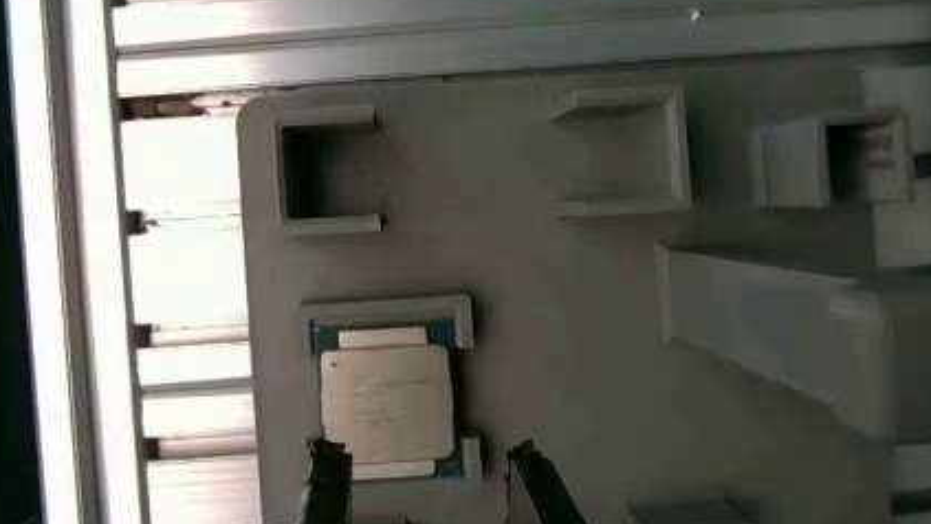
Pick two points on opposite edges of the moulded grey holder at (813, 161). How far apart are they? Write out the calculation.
Real span ≈ 4.8 cm
Edges: (752, 166), (910, 152)
Span in the image = sqrt((910 - 752)^2 + (166 - 152)^2) = 159 px
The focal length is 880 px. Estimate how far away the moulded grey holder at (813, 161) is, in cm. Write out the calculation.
Depth = focal length * real span / span in the image = 880 * 4.8 / 159 = 26.6 cm
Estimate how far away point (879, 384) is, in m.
0.161
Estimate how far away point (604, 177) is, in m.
0.299
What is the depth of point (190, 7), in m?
0.306
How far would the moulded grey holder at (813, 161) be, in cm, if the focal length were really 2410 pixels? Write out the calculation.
Depth = focal length * real span / span in the image = 2410 * 4.8 / 159 = 72.8 cm
